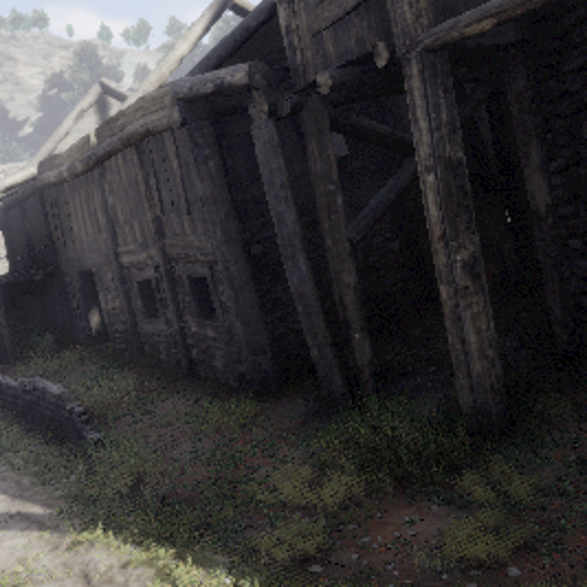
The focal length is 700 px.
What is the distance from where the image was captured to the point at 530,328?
12.3 metres

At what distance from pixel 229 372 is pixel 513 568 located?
25.6ft

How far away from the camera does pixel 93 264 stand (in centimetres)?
1810

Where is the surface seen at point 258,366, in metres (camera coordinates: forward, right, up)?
(12.88, -0.73, -1.30)

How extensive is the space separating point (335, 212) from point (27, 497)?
6.25m

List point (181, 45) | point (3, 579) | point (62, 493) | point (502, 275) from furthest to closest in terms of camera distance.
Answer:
point (181, 45)
point (502, 275)
point (62, 493)
point (3, 579)

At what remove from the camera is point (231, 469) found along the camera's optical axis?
32.7ft

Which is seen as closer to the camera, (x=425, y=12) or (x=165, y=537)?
(x=165, y=537)

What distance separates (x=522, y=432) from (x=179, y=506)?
4.39 meters

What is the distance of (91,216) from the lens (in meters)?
17.6

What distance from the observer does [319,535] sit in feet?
25.4

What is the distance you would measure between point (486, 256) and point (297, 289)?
7125 mm

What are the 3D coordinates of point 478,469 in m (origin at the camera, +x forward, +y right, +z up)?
(8.59, 2.01, -1.99)

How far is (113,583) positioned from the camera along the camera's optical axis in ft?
23.8

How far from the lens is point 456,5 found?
9.32 m

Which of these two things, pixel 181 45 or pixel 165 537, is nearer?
pixel 165 537

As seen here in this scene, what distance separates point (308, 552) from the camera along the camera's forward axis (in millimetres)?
7405

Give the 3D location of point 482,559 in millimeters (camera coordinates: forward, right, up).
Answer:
(6839, 1631, -2392)

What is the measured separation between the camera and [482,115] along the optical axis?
1739 centimetres

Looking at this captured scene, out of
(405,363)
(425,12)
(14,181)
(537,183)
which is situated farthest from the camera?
(14,181)

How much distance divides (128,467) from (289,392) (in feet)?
11.8

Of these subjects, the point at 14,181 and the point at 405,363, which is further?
the point at 14,181

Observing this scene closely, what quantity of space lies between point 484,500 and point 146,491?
4264 mm
